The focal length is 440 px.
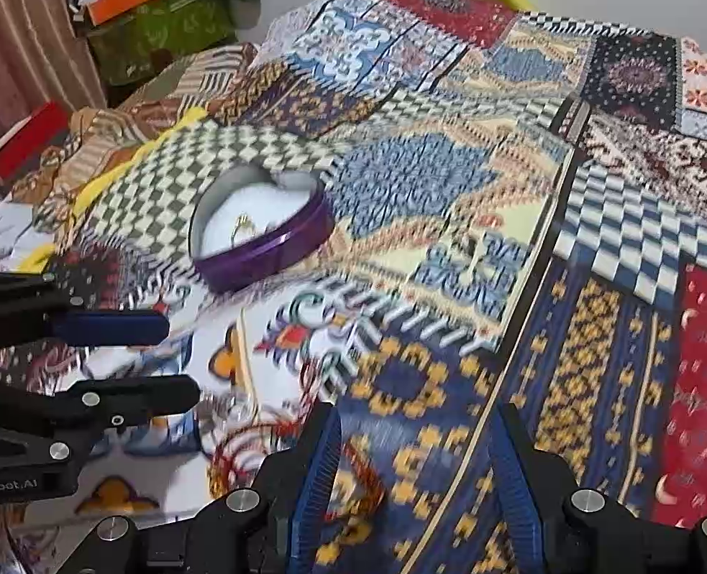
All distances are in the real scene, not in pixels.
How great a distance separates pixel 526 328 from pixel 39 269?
714 millimetres

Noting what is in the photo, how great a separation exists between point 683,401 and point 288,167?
13.00 inches

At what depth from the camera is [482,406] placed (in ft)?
0.605

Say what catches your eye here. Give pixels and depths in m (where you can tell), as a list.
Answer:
- bangle (367,480)
- tin (261,234): 0.270 m

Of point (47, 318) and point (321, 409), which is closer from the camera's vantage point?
point (321, 409)

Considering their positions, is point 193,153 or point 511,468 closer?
point 511,468

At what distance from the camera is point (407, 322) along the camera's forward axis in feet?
0.704

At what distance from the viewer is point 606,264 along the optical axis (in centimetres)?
22.6

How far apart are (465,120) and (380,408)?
29.2 cm

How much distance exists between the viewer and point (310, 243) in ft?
0.961

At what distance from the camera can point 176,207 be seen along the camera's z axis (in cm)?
37.1

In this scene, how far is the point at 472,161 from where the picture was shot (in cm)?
31.6

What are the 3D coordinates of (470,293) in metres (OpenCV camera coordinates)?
(0.059, 0.003, 0.221)

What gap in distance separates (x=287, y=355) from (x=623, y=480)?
0.164 metres

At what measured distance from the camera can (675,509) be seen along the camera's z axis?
13.6 centimetres

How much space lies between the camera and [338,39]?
0.542 metres

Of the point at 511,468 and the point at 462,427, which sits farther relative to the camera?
the point at 462,427

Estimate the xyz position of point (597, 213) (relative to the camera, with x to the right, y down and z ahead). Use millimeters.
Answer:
(158, -50, 258)
